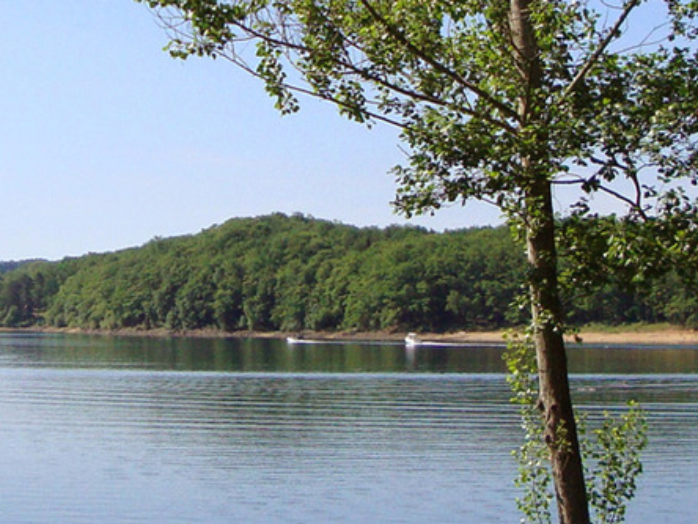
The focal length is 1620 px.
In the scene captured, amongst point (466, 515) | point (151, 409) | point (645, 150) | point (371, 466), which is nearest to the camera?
point (645, 150)

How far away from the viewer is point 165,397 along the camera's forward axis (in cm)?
5419

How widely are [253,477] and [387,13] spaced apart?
20.3 m

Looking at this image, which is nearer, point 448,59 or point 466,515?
point 448,59

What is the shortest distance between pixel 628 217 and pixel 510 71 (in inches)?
59.9

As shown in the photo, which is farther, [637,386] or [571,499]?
[637,386]

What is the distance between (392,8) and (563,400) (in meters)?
2.93

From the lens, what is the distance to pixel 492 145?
10093 mm

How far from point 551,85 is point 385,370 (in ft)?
202

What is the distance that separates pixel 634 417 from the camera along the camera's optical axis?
1299cm

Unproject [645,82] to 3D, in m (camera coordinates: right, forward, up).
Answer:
(1.78, 9.97, 1.09)

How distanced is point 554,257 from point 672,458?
76.0 ft

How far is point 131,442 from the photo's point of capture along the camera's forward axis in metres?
37.5

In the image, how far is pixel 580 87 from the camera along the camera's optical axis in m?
10.4

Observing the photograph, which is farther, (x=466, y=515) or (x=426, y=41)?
(x=466, y=515)

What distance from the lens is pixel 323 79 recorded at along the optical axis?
11.5m

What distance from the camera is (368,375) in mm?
67870

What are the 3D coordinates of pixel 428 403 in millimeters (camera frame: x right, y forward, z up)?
(2336, 48777, -4235)

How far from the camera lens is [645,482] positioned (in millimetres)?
28901

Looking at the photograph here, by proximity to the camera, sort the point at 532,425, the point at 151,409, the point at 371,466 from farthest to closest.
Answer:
the point at 151,409, the point at 371,466, the point at 532,425

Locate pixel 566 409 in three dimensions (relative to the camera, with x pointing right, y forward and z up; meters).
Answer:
(1.49, 11.35, -1.02)

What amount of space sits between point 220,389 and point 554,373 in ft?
158

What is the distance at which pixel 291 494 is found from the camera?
28.1 meters
